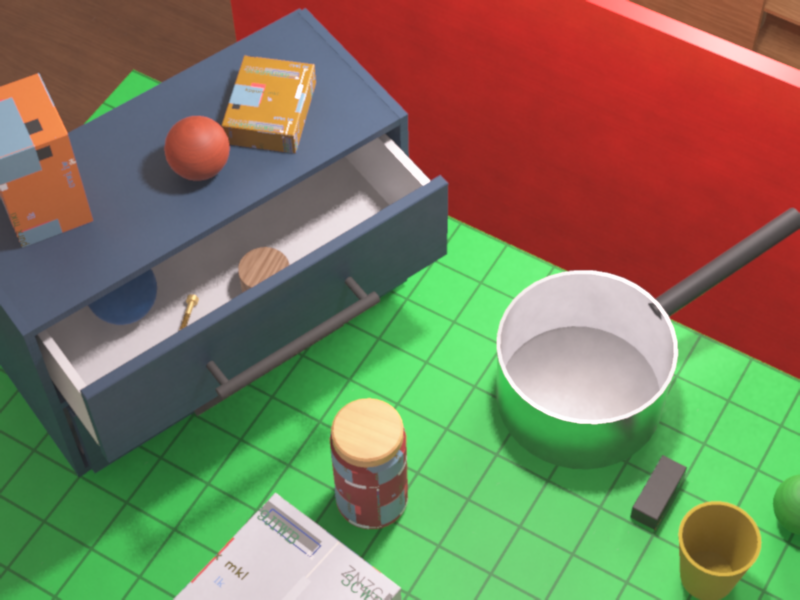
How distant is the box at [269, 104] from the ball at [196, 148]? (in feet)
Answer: 0.3
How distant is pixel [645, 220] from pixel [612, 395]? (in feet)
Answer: 1.2
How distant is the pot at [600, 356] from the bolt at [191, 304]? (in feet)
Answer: 1.4
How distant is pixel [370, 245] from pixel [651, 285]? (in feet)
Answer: 2.1
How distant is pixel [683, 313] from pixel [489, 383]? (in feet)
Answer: 1.5
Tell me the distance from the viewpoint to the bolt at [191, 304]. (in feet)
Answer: 4.9
